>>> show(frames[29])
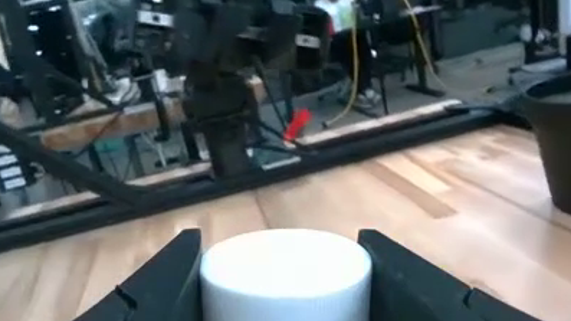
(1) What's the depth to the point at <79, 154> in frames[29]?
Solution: By my estimate, the point at <79, 154> in frames[29] is 151.6 cm from the camera.
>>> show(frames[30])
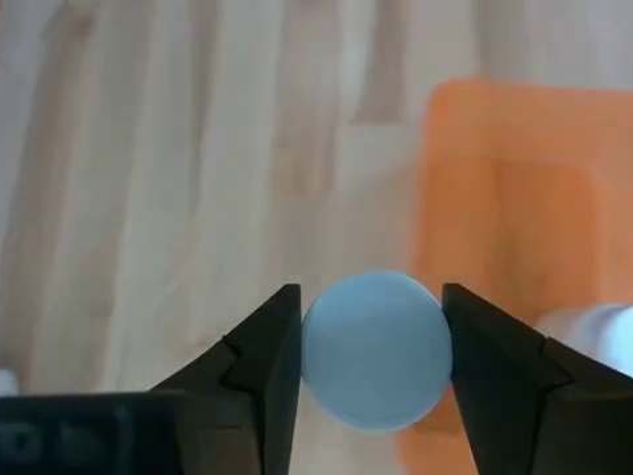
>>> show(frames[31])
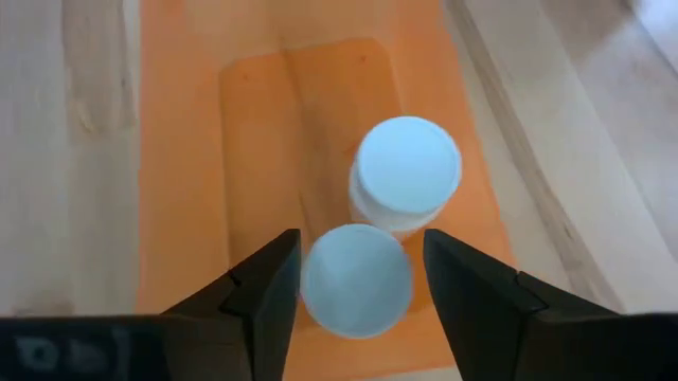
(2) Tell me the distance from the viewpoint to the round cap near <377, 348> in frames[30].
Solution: The z-distance from the camera to the round cap near <377, 348> in frames[30] is 9.7 cm.
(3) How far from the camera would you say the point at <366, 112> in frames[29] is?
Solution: The point at <366, 112> in frames[29] has a depth from the camera of 348.2 cm.
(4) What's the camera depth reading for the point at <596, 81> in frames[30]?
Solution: The point at <596, 81> in frames[30] sits 26.6 cm from the camera.
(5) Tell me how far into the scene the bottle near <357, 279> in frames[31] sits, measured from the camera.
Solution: The depth of the bottle near <357, 279> in frames[31] is 11.0 cm.
